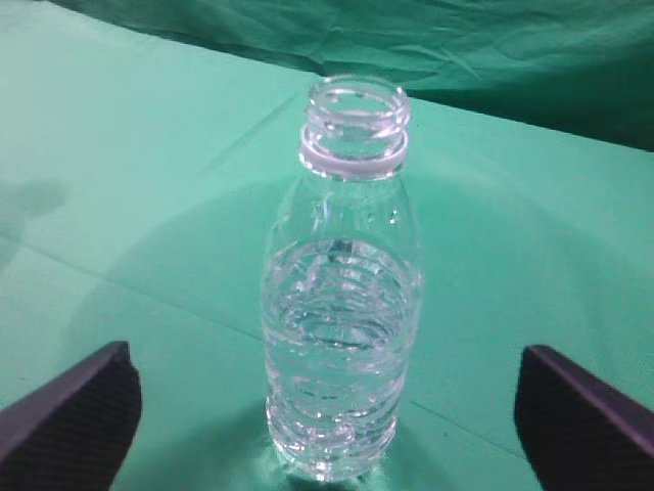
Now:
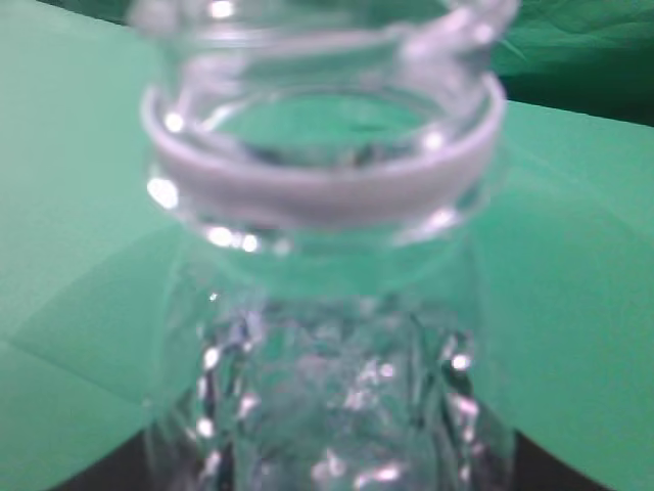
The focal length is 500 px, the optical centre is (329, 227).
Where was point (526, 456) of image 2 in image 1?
on the gripper
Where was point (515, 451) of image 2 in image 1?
on the gripper
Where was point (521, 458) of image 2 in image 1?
on the gripper
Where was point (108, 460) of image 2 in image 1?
on the gripper
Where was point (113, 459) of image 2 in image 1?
on the gripper
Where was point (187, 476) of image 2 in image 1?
on the gripper
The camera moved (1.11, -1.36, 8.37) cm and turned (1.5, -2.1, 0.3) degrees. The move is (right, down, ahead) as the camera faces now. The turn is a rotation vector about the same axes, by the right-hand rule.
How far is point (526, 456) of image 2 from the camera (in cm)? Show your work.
Same point in image 1: it moves with the camera, so can't triangulate
Estimated depth ~ 7.3 cm
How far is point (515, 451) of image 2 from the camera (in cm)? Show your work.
Same point in image 1: it moves with the camera, so can't triangulate
Estimated depth ~ 7.5 cm
